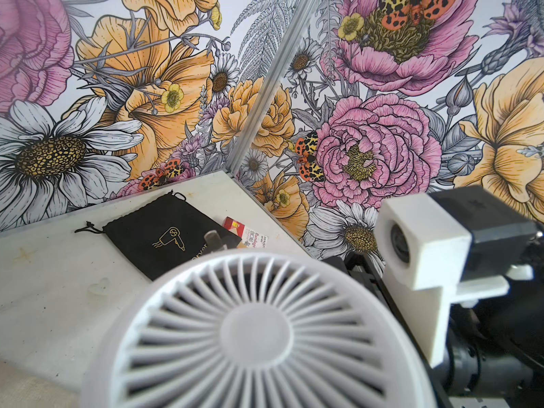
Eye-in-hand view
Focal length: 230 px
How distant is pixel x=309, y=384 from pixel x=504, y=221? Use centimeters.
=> Approximately 9.7cm.
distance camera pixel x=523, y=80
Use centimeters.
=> Its depth is about 50.1cm.
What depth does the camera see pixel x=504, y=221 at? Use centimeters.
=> Somewhere near 9.8cm.
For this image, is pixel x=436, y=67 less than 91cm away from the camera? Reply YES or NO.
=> YES
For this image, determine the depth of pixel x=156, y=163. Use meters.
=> Around 0.607m.
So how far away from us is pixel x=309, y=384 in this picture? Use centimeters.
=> Depth: 6.7cm.
